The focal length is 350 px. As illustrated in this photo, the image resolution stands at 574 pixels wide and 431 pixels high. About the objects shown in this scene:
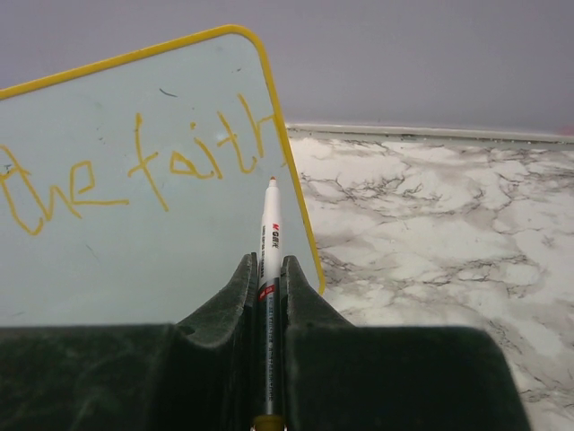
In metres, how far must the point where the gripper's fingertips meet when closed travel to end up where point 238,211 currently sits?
0.172

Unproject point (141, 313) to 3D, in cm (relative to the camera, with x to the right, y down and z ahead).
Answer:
(-14.6, 9.4, 34.4)

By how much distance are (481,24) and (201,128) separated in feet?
1.251

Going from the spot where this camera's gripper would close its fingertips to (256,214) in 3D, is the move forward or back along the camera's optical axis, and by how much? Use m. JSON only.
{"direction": "forward", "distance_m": 0.170}

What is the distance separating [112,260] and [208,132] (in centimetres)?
14.6

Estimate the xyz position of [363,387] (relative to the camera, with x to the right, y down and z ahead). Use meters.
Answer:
(0.006, 0.015, 0.030)

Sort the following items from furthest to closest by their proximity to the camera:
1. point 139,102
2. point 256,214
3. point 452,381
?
point 256,214, point 139,102, point 452,381

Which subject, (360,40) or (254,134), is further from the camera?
(360,40)

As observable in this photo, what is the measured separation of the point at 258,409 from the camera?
8.3cm

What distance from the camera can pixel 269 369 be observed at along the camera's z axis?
0.091m

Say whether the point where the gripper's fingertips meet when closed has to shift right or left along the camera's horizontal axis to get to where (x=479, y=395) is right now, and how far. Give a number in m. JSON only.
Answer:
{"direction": "right", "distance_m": 0.022}

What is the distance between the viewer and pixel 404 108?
547 mm

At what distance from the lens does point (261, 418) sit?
81 mm

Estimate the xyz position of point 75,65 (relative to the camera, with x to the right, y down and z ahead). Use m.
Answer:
(-0.376, -0.267, 0.610)

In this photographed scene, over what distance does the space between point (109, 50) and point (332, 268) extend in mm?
502

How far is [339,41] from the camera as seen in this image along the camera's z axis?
0.483 m

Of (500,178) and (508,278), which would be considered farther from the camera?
(500,178)

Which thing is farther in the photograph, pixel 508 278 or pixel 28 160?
pixel 508 278

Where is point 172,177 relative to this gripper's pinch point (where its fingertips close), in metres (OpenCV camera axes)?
(-0.091, -0.053, 0.141)

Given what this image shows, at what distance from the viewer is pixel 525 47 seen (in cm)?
43.9

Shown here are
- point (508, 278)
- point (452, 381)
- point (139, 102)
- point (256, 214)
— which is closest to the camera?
point (452, 381)

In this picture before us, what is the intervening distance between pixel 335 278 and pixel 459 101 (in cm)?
33.0

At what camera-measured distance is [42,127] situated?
257 mm

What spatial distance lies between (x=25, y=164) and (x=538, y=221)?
0.540 meters

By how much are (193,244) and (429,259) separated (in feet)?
0.901

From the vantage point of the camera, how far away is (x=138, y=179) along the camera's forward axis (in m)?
0.286

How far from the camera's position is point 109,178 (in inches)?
11.11
